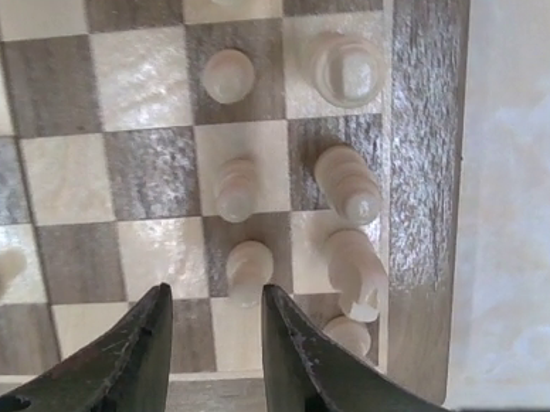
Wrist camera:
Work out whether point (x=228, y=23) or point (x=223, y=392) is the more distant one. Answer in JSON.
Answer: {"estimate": "point (x=223, y=392)"}
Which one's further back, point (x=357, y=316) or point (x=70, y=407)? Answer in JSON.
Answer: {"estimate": "point (x=357, y=316)"}
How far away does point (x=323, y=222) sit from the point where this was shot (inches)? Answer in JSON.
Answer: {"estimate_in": 7.4}
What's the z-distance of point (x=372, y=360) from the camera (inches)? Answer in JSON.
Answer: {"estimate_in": 8.1}
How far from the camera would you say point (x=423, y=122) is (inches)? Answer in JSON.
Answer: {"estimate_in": 7.1}
